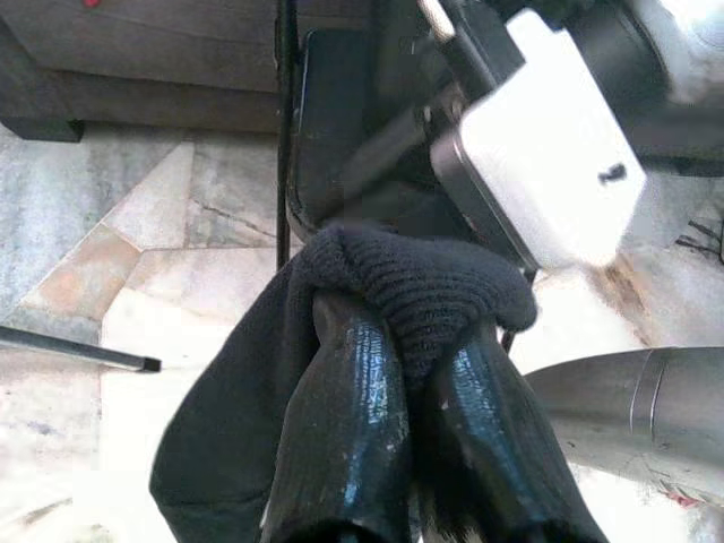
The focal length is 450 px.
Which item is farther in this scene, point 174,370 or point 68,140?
point 68,140

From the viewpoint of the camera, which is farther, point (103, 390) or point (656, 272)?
point (656, 272)

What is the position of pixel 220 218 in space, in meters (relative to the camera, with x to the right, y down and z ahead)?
(-0.276, -0.111, 0.865)

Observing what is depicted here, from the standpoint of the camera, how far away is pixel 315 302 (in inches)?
3.32

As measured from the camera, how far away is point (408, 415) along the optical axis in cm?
6.5

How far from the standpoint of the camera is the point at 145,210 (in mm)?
848

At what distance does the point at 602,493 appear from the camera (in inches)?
30.06

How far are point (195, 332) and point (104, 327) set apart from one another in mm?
147

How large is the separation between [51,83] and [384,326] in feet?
2.945

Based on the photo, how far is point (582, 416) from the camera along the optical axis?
0.325 metres

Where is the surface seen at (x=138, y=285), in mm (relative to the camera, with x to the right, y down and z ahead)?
(-397, 16, 791)

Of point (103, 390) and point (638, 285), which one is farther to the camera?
point (638, 285)

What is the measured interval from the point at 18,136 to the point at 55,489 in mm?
656

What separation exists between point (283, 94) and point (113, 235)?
1.576 feet

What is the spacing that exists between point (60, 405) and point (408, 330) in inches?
32.31

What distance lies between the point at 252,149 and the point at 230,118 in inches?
4.75

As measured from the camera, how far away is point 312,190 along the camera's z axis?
1.546 ft

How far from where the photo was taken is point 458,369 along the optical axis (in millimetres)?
61

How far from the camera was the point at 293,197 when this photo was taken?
48.3 cm

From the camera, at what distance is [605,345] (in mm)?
851

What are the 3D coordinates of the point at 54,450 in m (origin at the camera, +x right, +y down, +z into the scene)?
(-0.467, 0.264, 0.675)

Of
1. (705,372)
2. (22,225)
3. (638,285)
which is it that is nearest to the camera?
(705,372)

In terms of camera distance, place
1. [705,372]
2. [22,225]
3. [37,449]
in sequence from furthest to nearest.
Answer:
1. [22,225]
2. [37,449]
3. [705,372]
